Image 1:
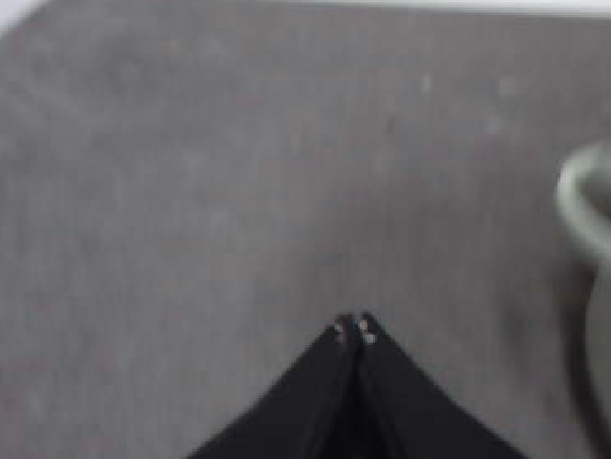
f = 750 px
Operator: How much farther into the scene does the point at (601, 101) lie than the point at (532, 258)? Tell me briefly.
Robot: 15.5 cm.
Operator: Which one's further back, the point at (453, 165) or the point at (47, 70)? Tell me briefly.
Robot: I think the point at (47, 70).
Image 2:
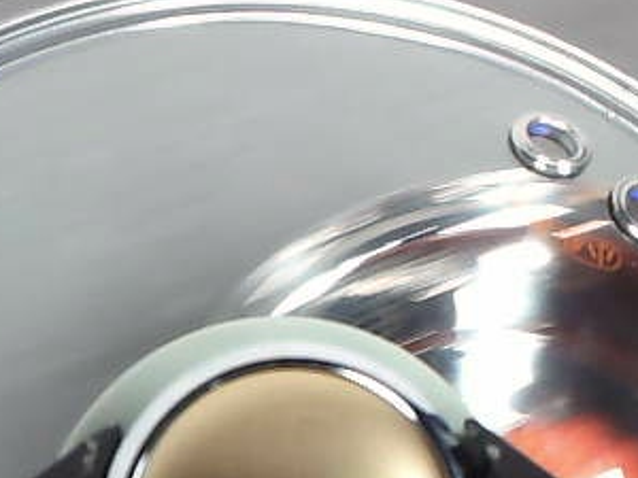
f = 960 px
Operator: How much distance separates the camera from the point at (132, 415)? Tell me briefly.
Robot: 11.4 cm, roughly.
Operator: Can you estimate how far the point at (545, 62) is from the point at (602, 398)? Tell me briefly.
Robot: Estimated: 7.0 cm.
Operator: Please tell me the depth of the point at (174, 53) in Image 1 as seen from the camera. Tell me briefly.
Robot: Around 62.7 cm.
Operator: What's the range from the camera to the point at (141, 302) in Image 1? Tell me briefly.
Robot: Close to 38.0 cm.
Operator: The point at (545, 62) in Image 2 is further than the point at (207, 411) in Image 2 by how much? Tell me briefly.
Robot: The point at (545, 62) in Image 2 is farther by 9.6 cm.
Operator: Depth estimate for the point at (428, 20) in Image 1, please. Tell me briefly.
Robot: Approximately 70.5 cm.
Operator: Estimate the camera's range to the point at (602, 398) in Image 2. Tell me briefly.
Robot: About 19.4 cm.
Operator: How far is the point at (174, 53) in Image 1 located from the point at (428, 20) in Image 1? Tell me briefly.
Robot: Estimated: 24.6 cm.
